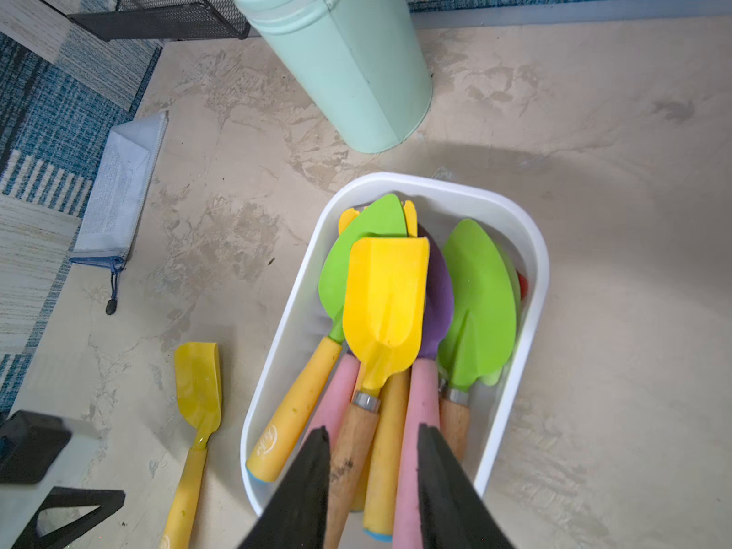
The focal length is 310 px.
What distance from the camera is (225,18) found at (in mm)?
306

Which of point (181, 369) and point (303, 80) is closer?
point (303, 80)

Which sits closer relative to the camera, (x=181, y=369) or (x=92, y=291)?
(x=181, y=369)

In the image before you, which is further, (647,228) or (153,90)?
(153,90)

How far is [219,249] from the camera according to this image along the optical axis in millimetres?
389

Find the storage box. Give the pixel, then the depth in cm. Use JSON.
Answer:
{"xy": [542, 266], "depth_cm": 17.2}

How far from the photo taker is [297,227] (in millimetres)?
343

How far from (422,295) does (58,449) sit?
253mm

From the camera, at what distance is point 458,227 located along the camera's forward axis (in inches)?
9.10

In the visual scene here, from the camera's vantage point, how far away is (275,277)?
13.46 inches

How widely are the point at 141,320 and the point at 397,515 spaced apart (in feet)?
1.384

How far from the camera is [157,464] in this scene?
0.364 metres

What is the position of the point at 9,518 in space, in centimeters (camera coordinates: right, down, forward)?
(-22.3, 14.3, 19.8)

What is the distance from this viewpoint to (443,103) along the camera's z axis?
0.295 metres

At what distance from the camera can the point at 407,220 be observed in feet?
0.736

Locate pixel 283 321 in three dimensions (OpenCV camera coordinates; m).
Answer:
(-0.064, 0.034, 0.242)

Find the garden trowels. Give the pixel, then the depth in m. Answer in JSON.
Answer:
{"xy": [386, 304], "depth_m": 0.220}

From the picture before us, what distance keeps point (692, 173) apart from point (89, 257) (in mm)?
738

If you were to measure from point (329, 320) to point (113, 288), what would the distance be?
39.1 cm
